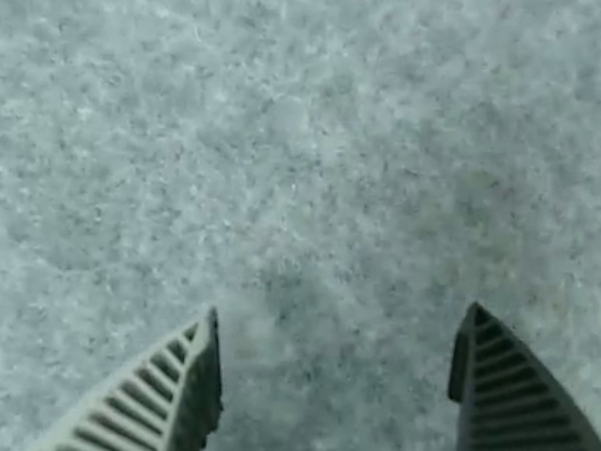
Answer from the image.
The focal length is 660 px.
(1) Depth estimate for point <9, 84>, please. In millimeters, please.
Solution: 144
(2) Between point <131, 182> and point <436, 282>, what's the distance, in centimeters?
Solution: 7.4
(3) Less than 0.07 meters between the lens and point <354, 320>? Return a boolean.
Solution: False
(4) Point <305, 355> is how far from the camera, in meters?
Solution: 0.149
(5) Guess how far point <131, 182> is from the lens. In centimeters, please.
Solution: 14.6
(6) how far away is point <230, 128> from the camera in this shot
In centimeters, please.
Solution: 15.2
